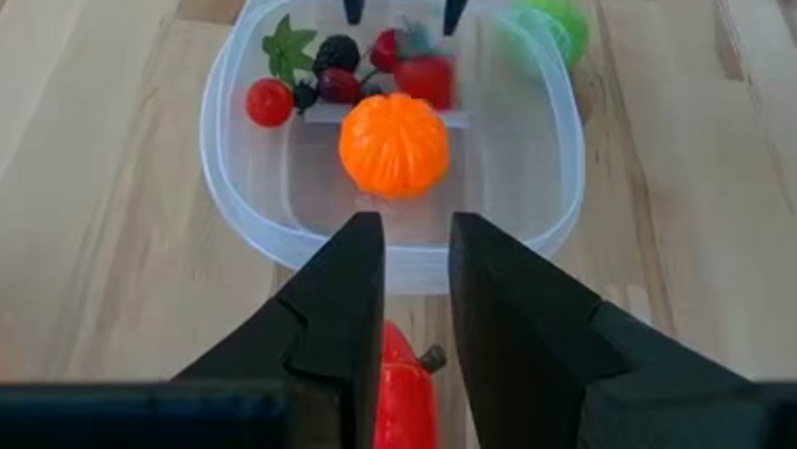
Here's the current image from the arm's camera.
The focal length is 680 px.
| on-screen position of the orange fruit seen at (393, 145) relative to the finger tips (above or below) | above |
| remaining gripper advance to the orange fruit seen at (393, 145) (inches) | 7.7 |
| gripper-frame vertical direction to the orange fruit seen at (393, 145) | down |
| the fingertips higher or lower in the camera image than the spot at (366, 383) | higher |
